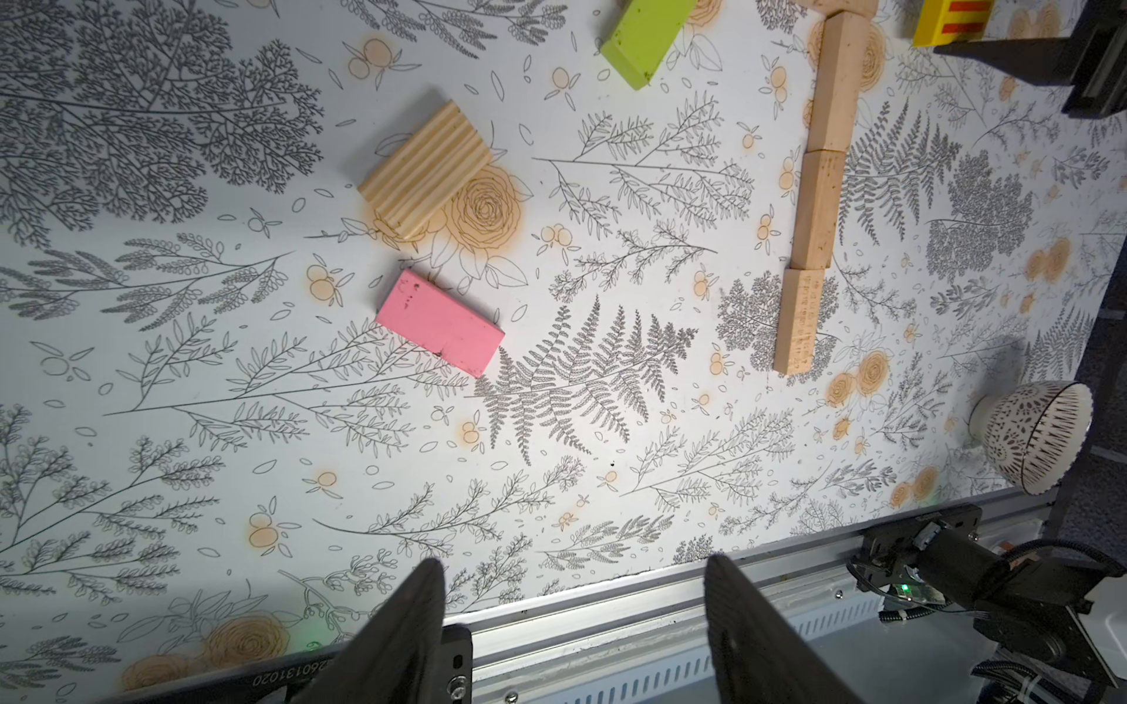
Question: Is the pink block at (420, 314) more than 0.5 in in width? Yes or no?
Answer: Yes

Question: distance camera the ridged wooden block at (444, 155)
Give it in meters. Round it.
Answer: 0.19 m

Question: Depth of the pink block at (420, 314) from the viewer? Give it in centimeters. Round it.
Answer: 20 cm

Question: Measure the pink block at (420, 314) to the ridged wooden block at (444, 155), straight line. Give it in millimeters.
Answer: 73 mm

